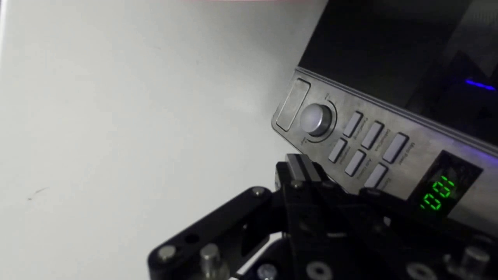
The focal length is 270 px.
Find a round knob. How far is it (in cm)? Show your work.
Position in the image: (314, 120)
Endpoints: (312, 136), (319, 104)
Apparent size = sqrt((319 - 312)^2 + (136 - 104)^2) = 33 px
Physical size ≈ 3.2 cm
Depth = focal length * physical size / apparent size = 270 * 3.2 / 33 = 26.2 cm
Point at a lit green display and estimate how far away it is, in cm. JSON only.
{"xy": [437, 190], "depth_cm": 17.4}
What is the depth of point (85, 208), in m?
0.30
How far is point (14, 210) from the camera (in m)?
0.27
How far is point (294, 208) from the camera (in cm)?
10.1
